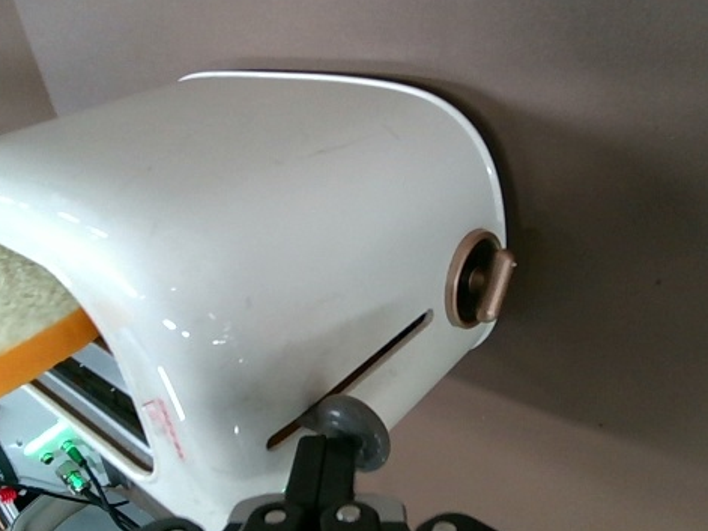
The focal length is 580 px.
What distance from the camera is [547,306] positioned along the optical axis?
263 mm

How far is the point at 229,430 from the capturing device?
16.3cm

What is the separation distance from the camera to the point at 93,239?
0.164 m

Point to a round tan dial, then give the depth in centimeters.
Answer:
[478, 280], 22.6 centimeters

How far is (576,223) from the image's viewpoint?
0.236m

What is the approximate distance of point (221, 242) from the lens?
159mm

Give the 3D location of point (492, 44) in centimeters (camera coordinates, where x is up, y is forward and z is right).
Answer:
(8.7, 22.6, 5.5)

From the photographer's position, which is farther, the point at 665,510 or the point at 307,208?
the point at 665,510

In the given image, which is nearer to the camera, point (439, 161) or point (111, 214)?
point (111, 214)

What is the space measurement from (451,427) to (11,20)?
0.472 m

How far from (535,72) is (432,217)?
2.81 inches

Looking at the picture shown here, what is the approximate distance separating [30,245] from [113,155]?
3.9 cm

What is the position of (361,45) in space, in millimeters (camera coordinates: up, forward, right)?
(102, 267, 4)

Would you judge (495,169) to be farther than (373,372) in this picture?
Yes

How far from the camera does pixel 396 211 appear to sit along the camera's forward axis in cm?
19.6

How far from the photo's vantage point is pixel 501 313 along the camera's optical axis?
282 mm

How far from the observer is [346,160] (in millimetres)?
195

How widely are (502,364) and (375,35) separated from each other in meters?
0.172

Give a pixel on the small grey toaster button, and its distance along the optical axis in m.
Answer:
(350, 426), 0.157 m
